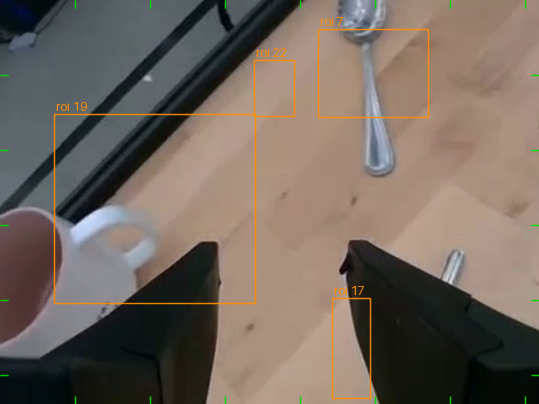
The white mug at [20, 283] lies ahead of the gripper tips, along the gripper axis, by 194 mm.
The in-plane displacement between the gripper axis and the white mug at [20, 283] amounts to 169 mm left and 125 mm down.
